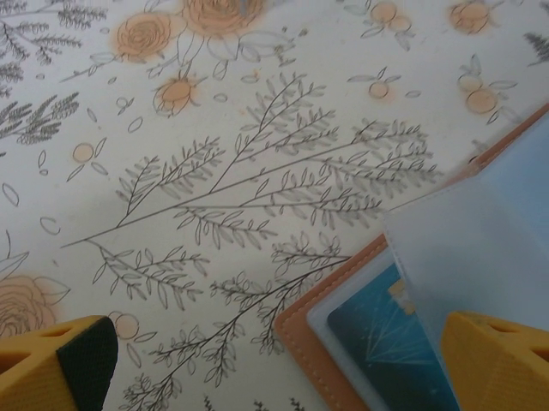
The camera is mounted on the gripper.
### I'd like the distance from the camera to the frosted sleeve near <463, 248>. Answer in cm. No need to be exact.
In camera coordinates, the frosted sleeve near <463, 248> has a depth of 11 cm.

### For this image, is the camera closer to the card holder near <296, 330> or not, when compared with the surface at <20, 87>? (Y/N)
Y

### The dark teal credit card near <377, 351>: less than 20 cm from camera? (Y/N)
Y

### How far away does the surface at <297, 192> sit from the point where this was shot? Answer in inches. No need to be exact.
The camera sees the surface at <297, 192> at a depth of 5 in.

